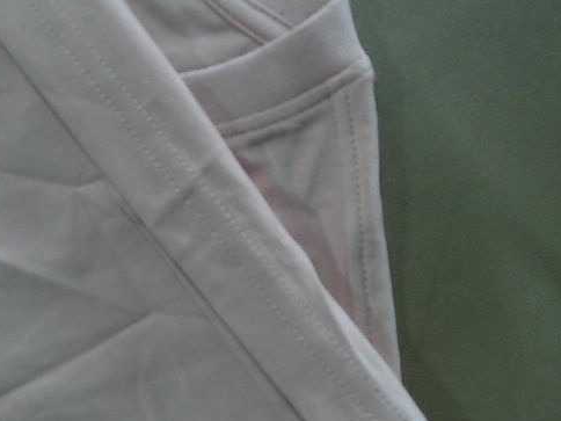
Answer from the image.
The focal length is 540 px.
Prompt: Estimate the camera's range to the point at (510, 202).
Response: 148 millimeters

Prompt: Could you estimate how far the point at (92, 401) is from the camera?
Response: 152 millimeters

Prompt: The point at (342, 50) — depth?
Response: 150 millimeters

